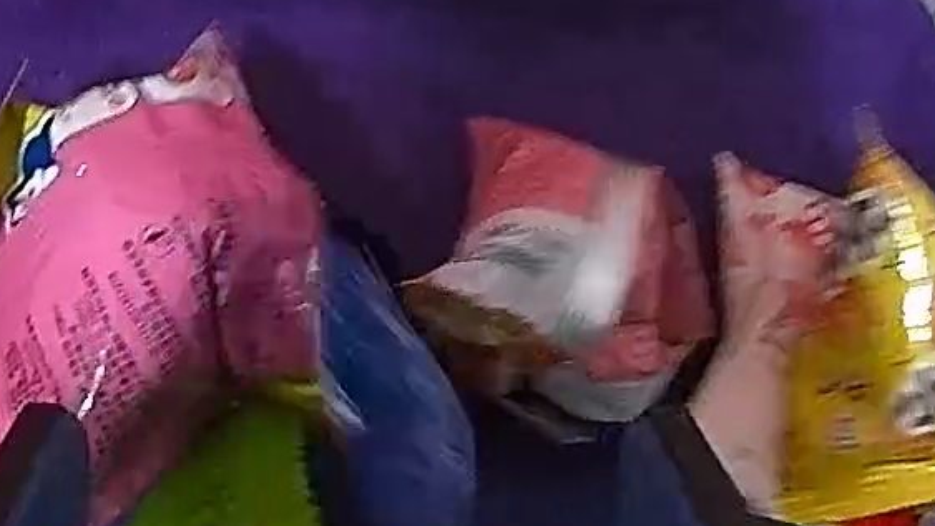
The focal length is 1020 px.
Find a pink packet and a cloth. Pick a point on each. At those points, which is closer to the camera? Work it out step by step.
Pink packet: at (128, 271), depth ≈ 16.3 cm
Cloth: at (377, 32), depth ≈ 26.6 cm
Compare the depths: 16.3 < 26.6
Answer: pink packet
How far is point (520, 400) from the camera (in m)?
0.195
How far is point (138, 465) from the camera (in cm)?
16.4
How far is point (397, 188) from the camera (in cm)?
25.3
